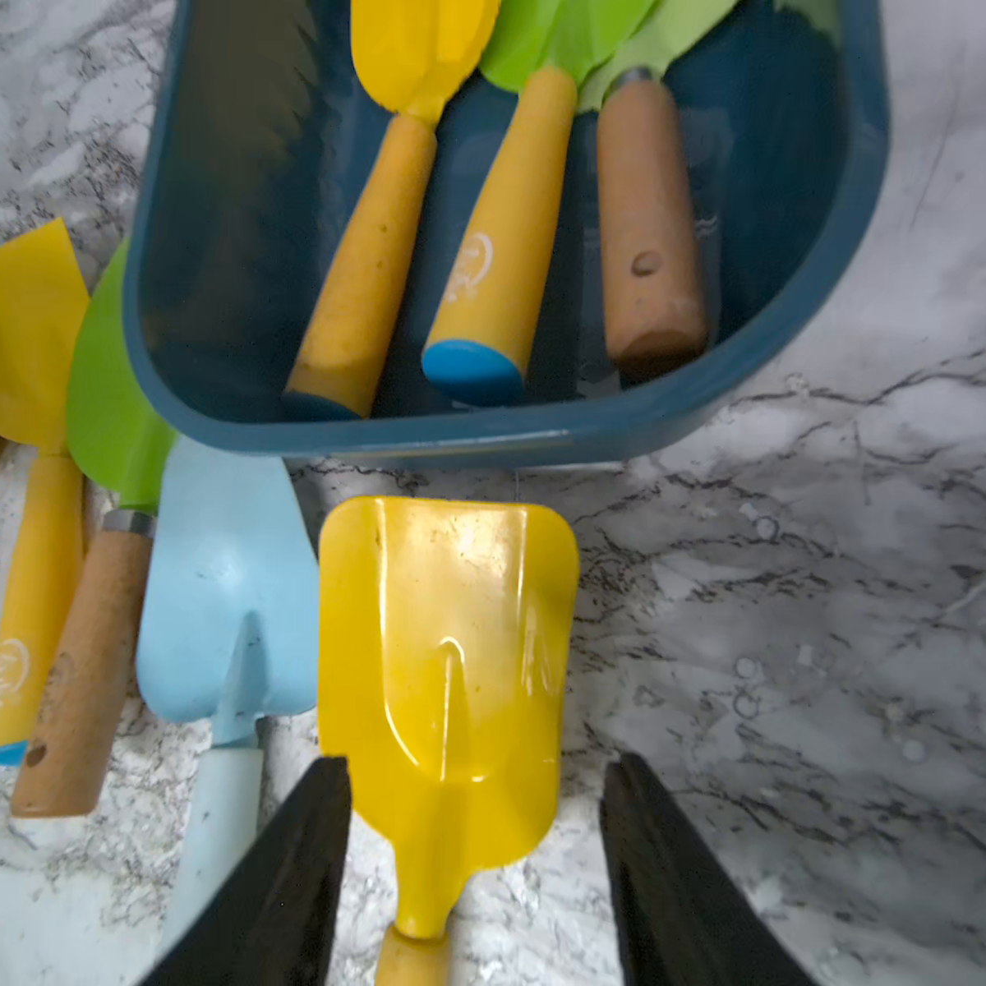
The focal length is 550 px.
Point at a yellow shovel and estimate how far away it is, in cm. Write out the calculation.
Location: (448, 583)
Edge pixels: (320, 739), (560, 742)
Apparent size = √((560 - 320)² + (742 - 739)²) = 240 px
Real size ≈ 6.5 cm
Distance from the camera = focal length · real size / apparent size = 550 · 6.5 / 240 = 14.9 cm
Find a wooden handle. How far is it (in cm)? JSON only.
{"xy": [656, 323], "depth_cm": 12.4}
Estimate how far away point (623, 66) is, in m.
0.170
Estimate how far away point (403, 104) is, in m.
0.198
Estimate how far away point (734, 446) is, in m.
0.147
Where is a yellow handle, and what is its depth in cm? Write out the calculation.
Location: (343, 351)
Edge pixels: (336, 250), (407, 273)
Apparent size = √((407 - 336)² + (273 - 250)²) = 75 px
Real size ≈ 2.2 cm
Distance from the camera = focal length · real size / apparent size = 550 · 2.2 / 75 = 16.1 cm
